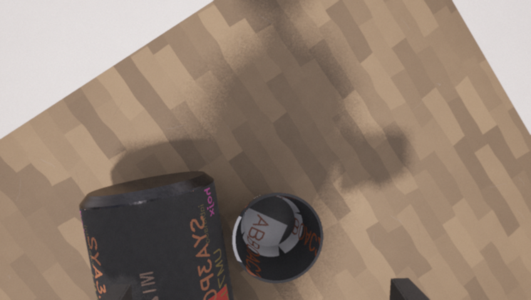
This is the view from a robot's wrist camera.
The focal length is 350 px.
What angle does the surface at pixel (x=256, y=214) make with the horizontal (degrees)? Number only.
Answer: 0
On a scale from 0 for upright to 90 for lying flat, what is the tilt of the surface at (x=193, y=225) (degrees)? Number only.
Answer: 50
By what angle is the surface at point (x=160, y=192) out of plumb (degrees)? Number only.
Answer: 42
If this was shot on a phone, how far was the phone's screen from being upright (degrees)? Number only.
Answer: 82
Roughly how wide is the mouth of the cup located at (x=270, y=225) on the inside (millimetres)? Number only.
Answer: 45
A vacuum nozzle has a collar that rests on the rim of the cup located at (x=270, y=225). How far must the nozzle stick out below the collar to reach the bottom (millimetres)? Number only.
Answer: 35
